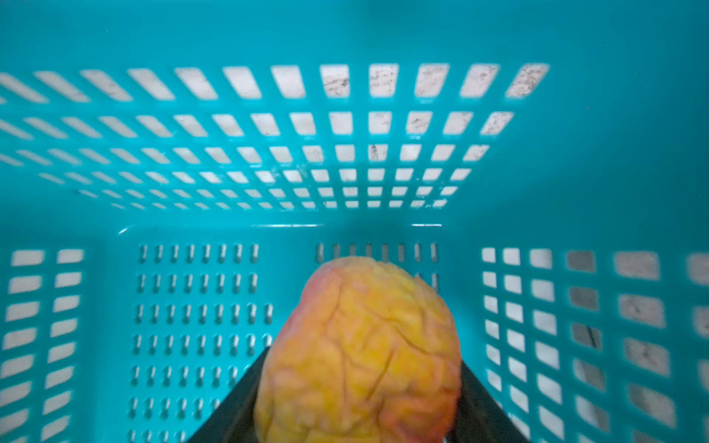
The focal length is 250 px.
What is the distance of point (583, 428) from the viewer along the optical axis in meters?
0.08

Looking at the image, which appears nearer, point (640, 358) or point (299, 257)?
point (640, 358)

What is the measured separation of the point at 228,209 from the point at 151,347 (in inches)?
3.43

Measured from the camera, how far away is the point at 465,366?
0.267 feet

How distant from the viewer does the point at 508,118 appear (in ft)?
0.22

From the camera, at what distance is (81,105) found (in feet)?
0.21

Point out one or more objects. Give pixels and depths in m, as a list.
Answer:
- peach (360, 345): 0.066 m

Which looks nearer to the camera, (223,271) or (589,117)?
(589,117)

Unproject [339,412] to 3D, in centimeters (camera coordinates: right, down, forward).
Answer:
(-0.4, 4.4, 6.0)

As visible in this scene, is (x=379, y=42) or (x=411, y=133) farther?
(x=411, y=133)

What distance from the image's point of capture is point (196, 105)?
2.54 inches

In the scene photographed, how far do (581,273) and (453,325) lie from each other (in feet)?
0.14

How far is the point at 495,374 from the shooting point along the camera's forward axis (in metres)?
0.12

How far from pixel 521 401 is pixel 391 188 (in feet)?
0.32

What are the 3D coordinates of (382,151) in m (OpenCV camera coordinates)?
(0.008, -0.021, 0.083)

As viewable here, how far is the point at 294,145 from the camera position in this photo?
0.263 feet

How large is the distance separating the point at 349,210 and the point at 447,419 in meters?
0.09

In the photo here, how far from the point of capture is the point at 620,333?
0.225 ft
